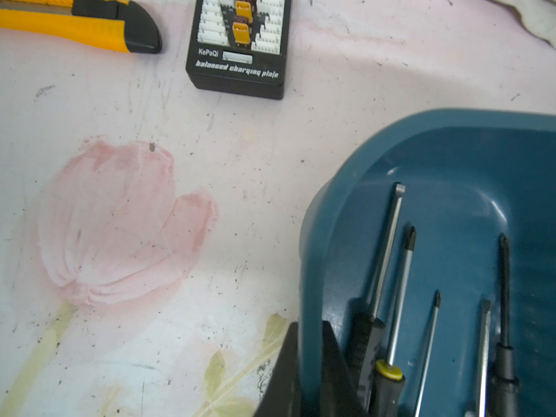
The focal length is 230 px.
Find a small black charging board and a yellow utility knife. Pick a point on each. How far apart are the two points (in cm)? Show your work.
Small black charging board: at (236, 59), depth ≈ 16.2 cm
Yellow utility knife: at (113, 25), depth ≈ 16.0 cm
Gap in the image plane ≈ 8.6 cm
Depth gap = 16.2 - 16.0 = 0.2 cm
Total distance = √(gap in the image plane² + depth gap²) = √(8.6² + 0.2²) = 8.6 cm
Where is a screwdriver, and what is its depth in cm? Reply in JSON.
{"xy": [389, 378], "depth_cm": 13.8}
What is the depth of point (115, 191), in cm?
16.0
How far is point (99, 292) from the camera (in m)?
0.151
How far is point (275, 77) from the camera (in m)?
0.163
